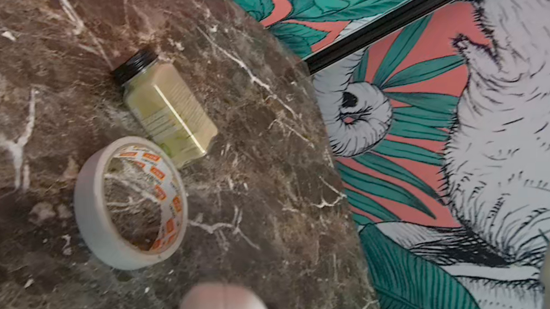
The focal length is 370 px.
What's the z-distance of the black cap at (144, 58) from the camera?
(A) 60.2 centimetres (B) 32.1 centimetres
(B)

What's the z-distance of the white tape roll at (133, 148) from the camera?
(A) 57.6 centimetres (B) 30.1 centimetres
(B)

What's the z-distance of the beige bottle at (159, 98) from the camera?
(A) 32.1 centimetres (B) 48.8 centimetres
(A)

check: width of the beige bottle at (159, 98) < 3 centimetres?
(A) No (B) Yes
(A)

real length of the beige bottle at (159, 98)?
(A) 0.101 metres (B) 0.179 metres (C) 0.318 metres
(A)

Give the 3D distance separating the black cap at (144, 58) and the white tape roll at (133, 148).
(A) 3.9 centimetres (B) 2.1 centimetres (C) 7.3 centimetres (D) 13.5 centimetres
(C)

